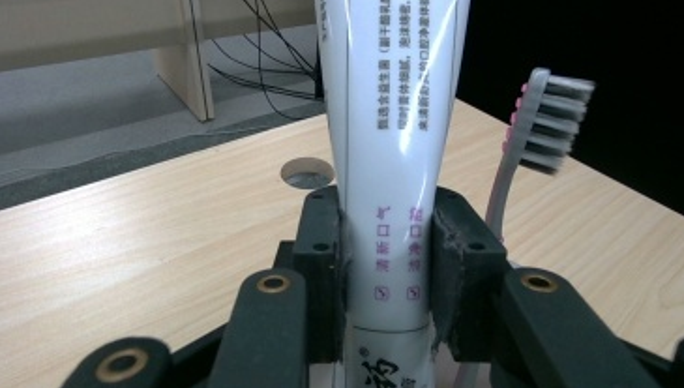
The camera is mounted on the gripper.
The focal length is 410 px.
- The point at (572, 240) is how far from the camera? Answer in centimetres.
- 33 centimetres
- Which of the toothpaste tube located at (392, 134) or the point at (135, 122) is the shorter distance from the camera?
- the toothpaste tube located at (392, 134)
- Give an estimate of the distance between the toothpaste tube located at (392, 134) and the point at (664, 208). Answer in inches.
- 16 inches
